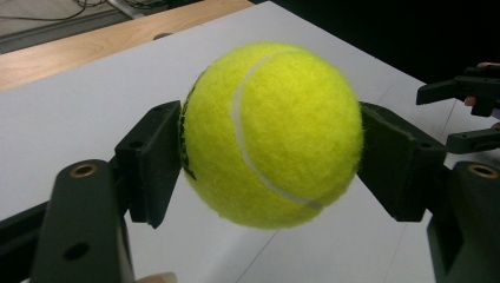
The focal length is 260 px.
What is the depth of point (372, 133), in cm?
9.6
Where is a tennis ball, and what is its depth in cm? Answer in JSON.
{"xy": [271, 133], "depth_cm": 7.8}
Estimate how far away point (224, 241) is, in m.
0.208
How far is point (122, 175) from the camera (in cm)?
7.7
